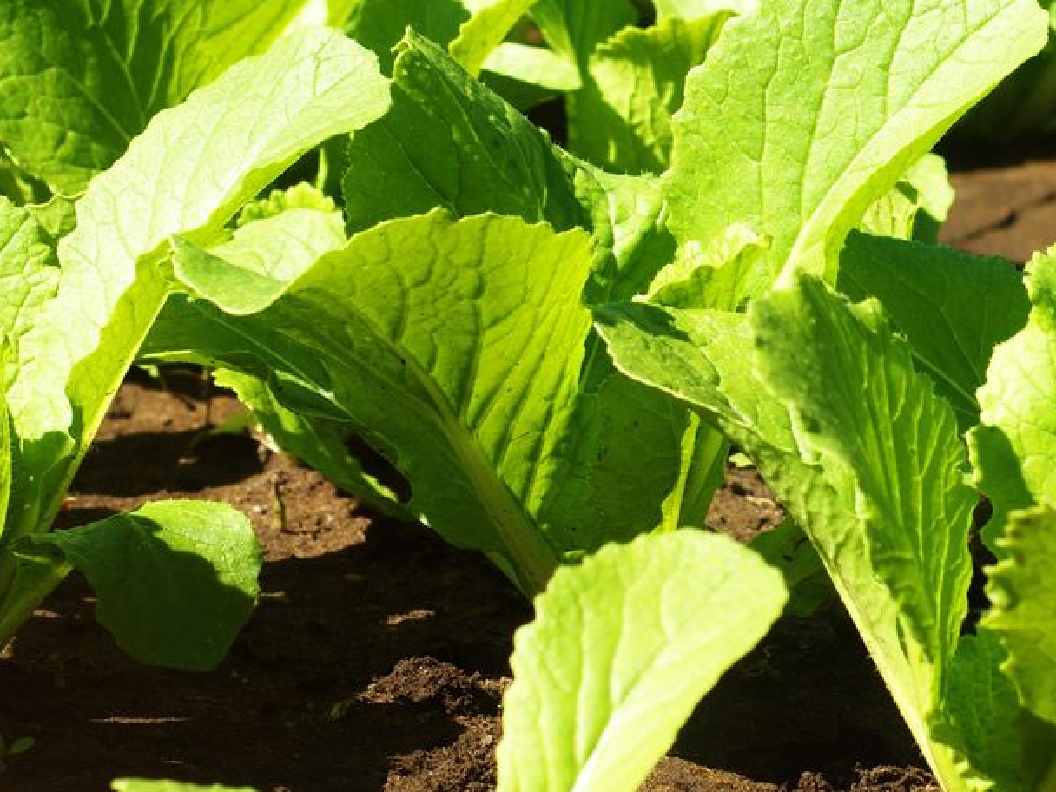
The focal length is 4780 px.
What is the distance between the camera and the point at <445, 718>?
109.7 cm.
what depth is the broad green leaf at <455, 379> at
106.7 cm.
Looking at this photo, what's the depth of the young seedling at <544, 789>?
96.6 cm.
what is distance of the point at <224, 164> to the camera
107.8 cm.
